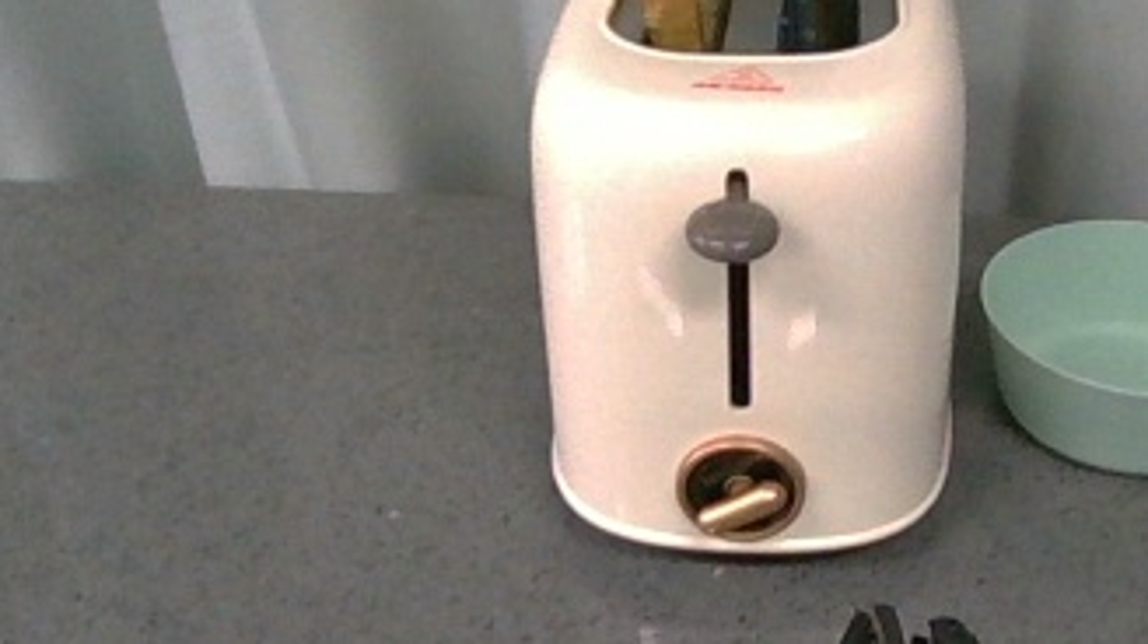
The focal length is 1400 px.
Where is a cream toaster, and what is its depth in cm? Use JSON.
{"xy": [747, 208], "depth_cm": 36.1}
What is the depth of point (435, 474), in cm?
50.5
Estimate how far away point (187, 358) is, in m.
0.57
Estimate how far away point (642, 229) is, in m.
0.39
